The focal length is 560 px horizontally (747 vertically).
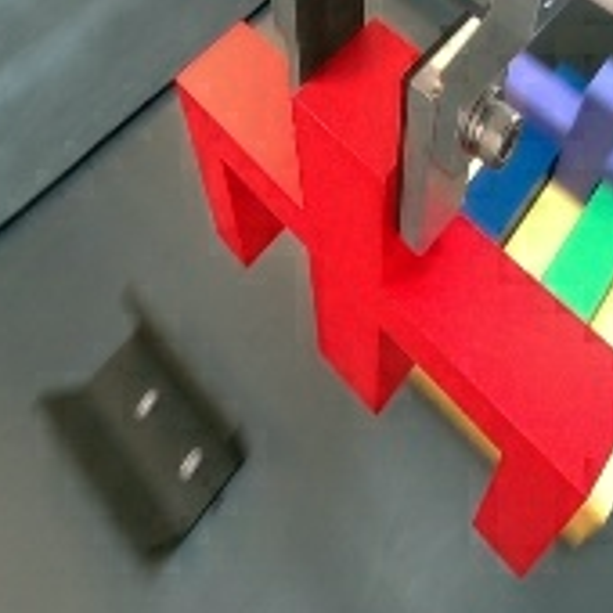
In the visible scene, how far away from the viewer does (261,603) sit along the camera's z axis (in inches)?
14.91

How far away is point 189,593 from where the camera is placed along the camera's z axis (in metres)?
0.384

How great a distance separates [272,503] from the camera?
0.404 metres

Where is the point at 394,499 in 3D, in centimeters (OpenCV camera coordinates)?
(6.3, 10.3, 40.0)

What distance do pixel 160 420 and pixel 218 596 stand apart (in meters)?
0.103

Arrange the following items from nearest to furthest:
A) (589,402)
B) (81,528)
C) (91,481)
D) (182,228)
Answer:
(589,402) → (91,481) → (81,528) → (182,228)

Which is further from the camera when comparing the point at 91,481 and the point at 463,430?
the point at 463,430

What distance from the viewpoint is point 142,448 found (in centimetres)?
41.4

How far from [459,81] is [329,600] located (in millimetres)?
324

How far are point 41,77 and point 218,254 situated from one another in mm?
198

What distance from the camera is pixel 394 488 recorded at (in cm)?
40.3

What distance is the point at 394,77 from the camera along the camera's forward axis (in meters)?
0.141

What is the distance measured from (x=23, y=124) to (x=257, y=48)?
0.380 meters

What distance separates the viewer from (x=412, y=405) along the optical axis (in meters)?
0.425

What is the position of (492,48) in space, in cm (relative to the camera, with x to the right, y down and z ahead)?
(3.5, -3.7, 10.4)

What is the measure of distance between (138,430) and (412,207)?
0.335m

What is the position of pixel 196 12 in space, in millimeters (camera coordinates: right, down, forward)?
(-110, -221, 563)

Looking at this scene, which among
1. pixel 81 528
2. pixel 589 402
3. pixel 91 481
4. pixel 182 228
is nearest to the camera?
pixel 589 402

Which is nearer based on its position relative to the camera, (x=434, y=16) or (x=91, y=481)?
(x=91, y=481)

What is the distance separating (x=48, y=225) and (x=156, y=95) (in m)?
0.139

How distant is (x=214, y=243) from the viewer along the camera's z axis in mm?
487

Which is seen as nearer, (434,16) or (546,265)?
(546,265)

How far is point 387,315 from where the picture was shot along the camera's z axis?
16.0cm
